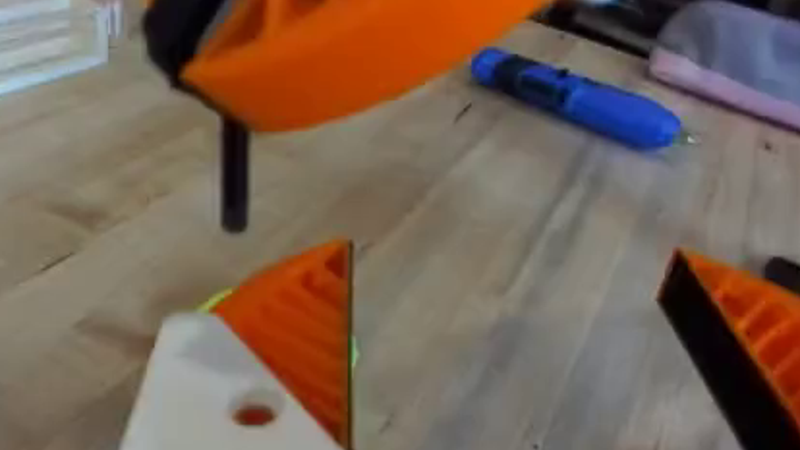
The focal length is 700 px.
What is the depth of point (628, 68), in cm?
86.5
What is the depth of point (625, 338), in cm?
45.0
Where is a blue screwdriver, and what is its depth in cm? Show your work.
Position in the image: (578, 93)
Edges: (567, 122), (584, 75)
Apparent size = √((584 − 567)² + (122 − 75)²) = 50 px
Actual size ≈ 4.8 cm
Depth = focal length × actual size ÷ apparent size = 700 × 4.8 ÷ 50 = 67.2 cm
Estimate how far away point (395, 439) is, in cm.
35.5
